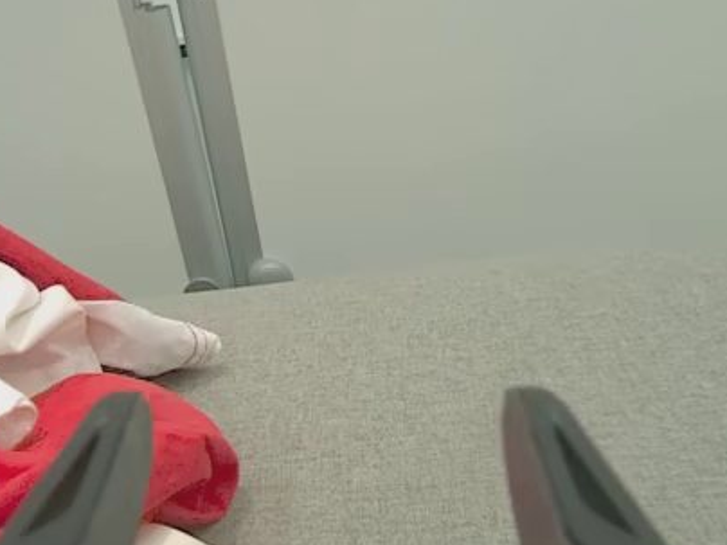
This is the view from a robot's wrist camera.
From the viewpoint of this photo, pixel (447, 198) is 77.3 cm away.
Pixel (227, 333) lies at roughly 40.8 cm from the camera.
The range from the camera to pixel (346, 286) is 45.4 cm.
In the real scene, pixel (402, 58) and pixel (305, 310) are separated by 35.5 cm, point to point.
The depth of pixel (726, 531) is 26.2 cm.
